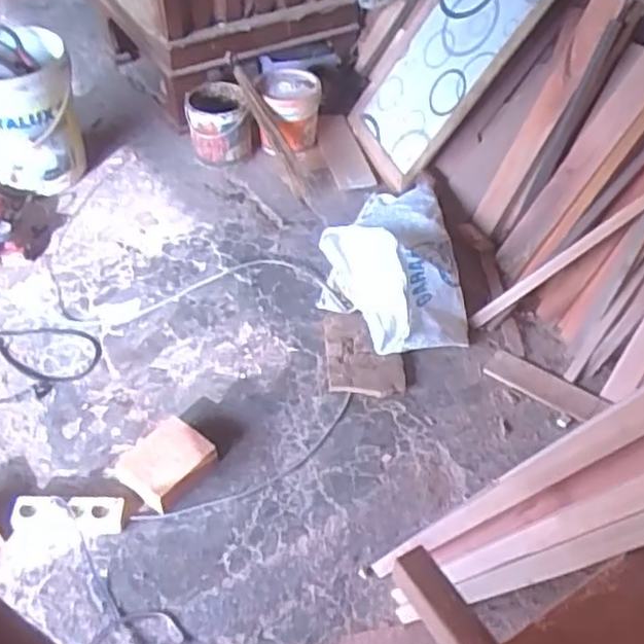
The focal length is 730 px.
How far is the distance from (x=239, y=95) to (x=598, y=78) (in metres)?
0.946

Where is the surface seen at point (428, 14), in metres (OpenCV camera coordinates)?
(0.306, -0.882, 2.105)

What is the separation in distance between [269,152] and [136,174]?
0.388 meters

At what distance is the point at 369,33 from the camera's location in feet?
7.641

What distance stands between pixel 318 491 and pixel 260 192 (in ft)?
3.108

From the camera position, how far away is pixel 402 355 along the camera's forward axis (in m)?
1.645

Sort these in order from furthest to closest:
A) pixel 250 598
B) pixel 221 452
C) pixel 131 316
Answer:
pixel 131 316 > pixel 221 452 > pixel 250 598

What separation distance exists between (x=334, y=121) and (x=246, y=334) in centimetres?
88.0

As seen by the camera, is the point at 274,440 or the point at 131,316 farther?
the point at 131,316

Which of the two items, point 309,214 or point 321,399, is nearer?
point 321,399

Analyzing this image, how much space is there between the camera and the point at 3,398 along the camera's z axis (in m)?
1.577

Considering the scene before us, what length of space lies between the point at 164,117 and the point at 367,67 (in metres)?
0.662

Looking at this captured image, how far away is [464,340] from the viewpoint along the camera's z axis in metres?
1.729

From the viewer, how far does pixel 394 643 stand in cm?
126.4

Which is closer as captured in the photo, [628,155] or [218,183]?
[628,155]

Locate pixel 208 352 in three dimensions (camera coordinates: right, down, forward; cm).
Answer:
(-26.3, 7.0, 169.2)

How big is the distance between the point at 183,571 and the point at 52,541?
0.820 feet

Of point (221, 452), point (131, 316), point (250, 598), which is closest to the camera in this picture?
point (250, 598)

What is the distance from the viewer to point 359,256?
5.720ft

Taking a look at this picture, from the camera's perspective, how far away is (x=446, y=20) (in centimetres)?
200.5

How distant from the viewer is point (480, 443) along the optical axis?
153.5cm

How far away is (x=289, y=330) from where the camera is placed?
68.40 inches

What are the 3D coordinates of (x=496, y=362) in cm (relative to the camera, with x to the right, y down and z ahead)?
(40.2, 9.4, 168.7)
